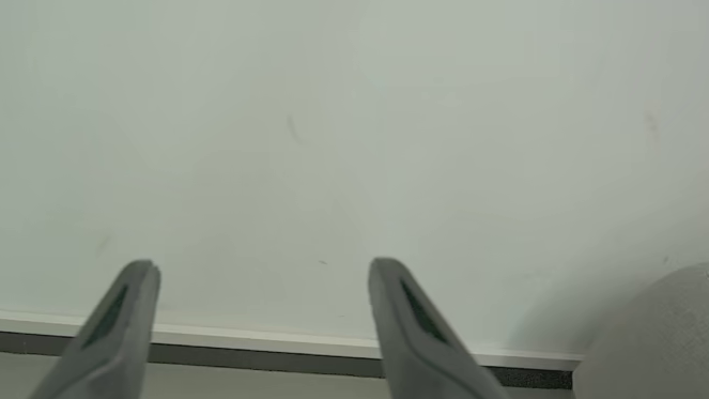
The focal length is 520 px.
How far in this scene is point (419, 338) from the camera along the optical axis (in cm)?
8.5

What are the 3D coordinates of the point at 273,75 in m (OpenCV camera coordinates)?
(-0.086, -0.132, 0.557)

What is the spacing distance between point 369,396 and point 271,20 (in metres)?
0.538

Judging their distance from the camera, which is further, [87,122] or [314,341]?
[314,341]

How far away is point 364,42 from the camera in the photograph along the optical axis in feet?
1.851

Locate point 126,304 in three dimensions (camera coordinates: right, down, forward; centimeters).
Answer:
(-4.0, 1.8, 8.5)

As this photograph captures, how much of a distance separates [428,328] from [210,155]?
20.73 inches

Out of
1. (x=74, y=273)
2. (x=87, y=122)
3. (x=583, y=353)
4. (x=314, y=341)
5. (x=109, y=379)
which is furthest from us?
(x=583, y=353)

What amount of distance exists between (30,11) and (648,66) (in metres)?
0.667

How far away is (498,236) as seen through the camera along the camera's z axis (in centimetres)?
72.9

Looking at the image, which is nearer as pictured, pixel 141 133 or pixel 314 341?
pixel 141 133

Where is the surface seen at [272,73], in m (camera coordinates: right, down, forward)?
(-0.087, -0.134, 0.556)

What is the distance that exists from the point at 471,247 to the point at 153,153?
42.7 cm

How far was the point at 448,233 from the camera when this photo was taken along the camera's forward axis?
0.708 meters

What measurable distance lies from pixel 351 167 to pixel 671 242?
0.477 meters

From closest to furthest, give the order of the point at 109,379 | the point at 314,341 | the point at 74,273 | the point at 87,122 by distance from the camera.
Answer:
the point at 109,379 → the point at 87,122 → the point at 74,273 → the point at 314,341

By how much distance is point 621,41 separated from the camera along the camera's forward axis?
0.634m

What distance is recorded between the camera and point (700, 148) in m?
0.728

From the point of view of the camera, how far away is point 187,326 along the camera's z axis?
0.687 meters

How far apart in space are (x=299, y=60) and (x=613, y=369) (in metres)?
0.521

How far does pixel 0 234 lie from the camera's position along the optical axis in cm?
56.0

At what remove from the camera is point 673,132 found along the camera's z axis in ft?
2.321

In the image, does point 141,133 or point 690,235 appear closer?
point 141,133
